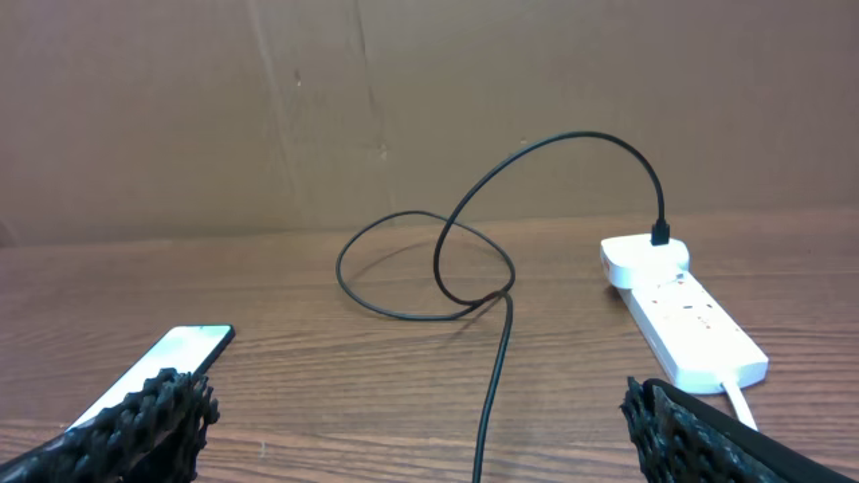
<question>How far left or right should I steer the arm to line up with the phone?</question>
<answer>9.2 inches to the left.</answer>
<question>How far does the arm still need to advance before the fingertips are even with the phone?</question>
<answer>Approx. 10.4 inches.</answer>
